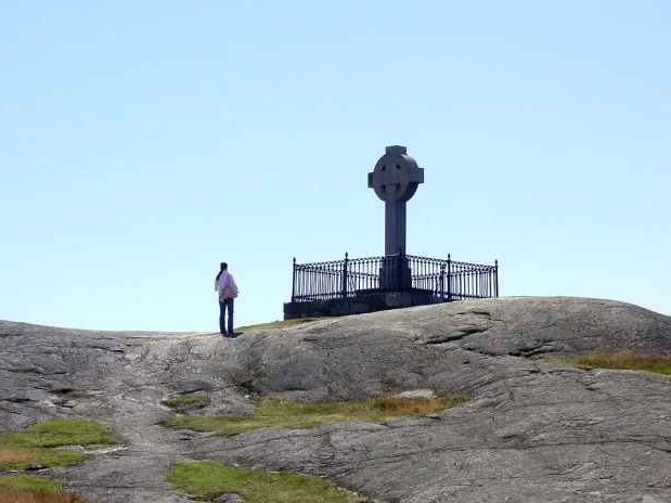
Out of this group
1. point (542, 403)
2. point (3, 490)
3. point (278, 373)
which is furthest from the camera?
point (278, 373)

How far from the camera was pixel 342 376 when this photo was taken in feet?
85.8

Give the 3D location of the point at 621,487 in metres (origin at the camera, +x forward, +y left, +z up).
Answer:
(16.17, -4.10, -3.38)

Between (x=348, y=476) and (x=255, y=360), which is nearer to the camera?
(x=348, y=476)

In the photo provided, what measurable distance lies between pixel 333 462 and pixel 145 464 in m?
3.39

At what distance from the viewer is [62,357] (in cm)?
2854

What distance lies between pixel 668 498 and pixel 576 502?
1301 mm

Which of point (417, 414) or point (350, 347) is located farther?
point (350, 347)

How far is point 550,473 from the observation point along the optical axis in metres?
17.1

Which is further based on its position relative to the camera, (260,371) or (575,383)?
(260,371)

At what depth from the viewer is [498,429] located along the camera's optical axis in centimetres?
1987

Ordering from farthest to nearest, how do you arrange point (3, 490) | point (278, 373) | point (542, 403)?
point (278, 373)
point (542, 403)
point (3, 490)

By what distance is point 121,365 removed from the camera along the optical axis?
93.2 feet

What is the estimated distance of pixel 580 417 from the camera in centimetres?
1958

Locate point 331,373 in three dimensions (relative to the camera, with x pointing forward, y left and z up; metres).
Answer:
(26.36, 0.10, -2.84)

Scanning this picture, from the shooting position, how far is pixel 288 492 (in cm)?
1791

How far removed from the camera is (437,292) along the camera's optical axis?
37.8 meters

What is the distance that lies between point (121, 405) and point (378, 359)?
600 centimetres

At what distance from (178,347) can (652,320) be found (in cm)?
1205

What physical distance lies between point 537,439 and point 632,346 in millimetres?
8019

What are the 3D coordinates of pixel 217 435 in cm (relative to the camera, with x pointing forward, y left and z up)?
(2238, 234, -363)

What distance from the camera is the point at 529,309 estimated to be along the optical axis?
2813cm

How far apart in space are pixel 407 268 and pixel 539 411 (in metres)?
18.2
